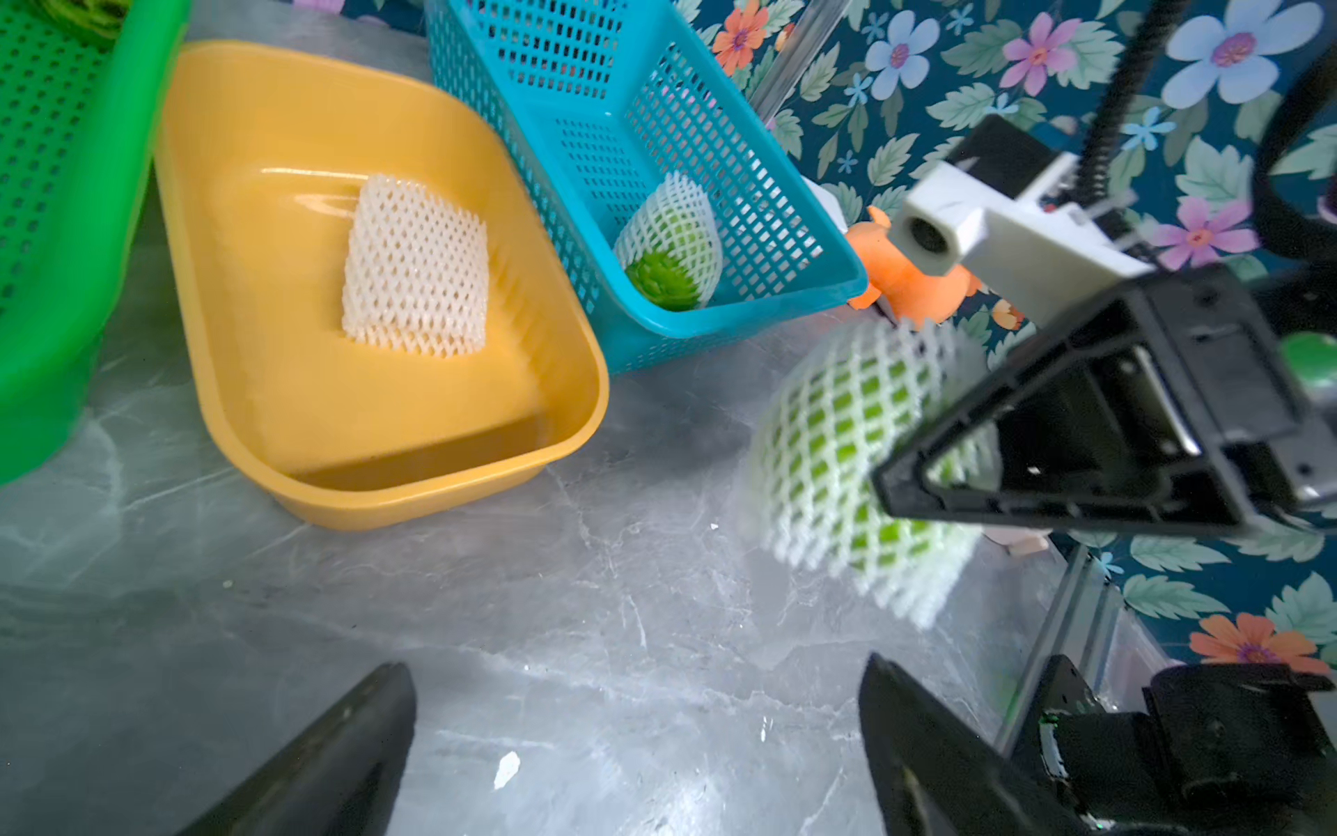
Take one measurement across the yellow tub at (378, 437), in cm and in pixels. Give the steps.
True size ≈ 16.6 cm
Edge pixels: (182, 310), (542, 225)
Apparent size = sqrt((542 - 182)^2 + (310 - 225)^2) = 370 px
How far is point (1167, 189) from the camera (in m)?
0.48
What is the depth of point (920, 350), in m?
0.15
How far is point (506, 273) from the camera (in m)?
0.30
